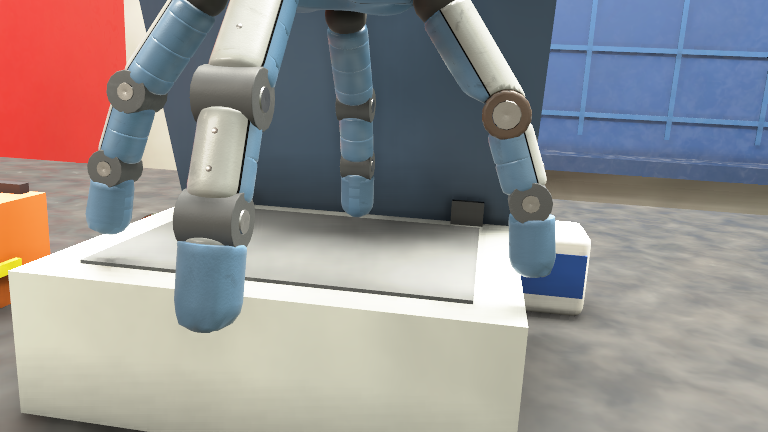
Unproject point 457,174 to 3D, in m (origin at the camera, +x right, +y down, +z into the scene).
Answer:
(0.054, -0.031, 0.450)

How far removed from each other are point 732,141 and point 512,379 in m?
2.103

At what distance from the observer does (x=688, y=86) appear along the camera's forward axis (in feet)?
6.638

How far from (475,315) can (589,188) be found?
6.767ft

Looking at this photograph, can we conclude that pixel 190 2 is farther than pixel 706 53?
No

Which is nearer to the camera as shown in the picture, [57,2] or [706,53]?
[57,2]

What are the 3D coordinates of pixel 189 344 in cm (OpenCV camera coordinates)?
(-9.6, 6.4, 30.1)

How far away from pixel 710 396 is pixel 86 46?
172.9 cm

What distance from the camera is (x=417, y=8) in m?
0.274

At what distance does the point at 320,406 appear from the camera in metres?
0.296

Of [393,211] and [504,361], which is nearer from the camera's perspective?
[504,361]

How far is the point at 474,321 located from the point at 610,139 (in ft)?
6.545

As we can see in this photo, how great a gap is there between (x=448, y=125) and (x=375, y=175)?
70mm

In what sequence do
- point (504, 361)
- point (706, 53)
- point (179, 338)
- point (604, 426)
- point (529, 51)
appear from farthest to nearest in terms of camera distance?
point (706, 53) > point (529, 51) > point (604, 426) > point (179, 338) > point (504, 361)

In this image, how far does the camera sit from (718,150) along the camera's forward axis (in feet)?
6.721

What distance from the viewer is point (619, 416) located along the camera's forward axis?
354mm

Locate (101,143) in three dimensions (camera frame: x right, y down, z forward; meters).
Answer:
(-0.144, -0.037, 0.310)

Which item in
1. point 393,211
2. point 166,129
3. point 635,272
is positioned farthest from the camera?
point 166,129

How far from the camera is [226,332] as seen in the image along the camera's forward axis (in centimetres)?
29.6

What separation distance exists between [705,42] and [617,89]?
0.302 m

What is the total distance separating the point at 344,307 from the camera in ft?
0.929

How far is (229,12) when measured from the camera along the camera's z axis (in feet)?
0.688

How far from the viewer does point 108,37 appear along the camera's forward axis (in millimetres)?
1749
